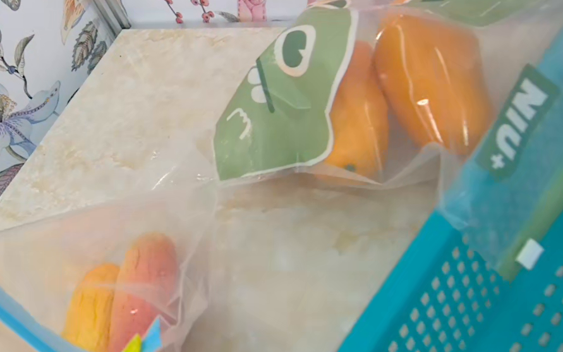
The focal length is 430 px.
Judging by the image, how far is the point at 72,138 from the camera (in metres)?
0.559

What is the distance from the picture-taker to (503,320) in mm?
337

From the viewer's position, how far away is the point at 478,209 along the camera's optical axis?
0.887ft

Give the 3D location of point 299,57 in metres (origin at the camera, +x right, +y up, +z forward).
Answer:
(0.011, 0.088, 0.349)

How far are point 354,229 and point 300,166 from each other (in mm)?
70

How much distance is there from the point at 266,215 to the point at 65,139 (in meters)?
0.339

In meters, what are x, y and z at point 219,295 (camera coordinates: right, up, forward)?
(-0.058, -0.099, 0.388)

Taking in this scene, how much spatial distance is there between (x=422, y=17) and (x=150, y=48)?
41.2 centimetres

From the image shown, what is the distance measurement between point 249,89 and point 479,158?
0.173m

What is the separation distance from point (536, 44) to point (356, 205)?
0.163m

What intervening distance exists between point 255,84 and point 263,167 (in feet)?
0.215

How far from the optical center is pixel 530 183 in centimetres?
27.7

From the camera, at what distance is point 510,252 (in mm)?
279

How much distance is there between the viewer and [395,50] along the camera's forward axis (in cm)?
33.7

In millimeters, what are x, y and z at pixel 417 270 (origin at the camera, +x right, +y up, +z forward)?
(66, -46, 260)

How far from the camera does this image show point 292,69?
1.156 feet

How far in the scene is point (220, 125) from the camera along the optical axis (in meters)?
0.381

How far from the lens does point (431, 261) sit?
262 mm
